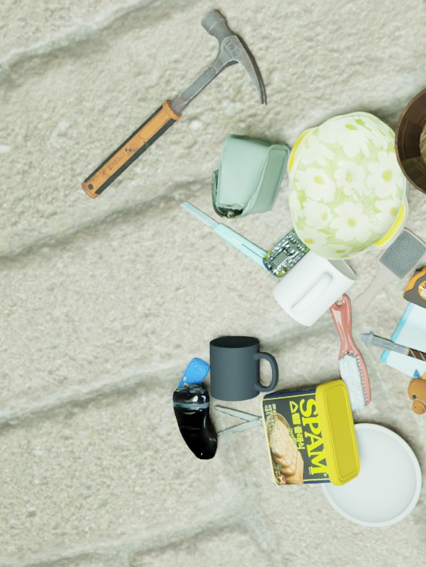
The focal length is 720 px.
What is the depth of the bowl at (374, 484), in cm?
103.4
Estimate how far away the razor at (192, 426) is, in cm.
106.5
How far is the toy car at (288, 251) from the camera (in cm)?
101.1
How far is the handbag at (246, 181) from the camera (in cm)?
95.7
